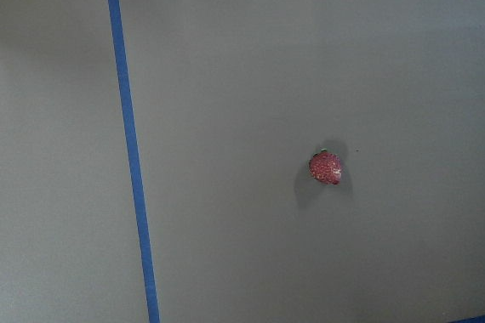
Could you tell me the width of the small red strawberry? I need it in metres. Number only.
0.031
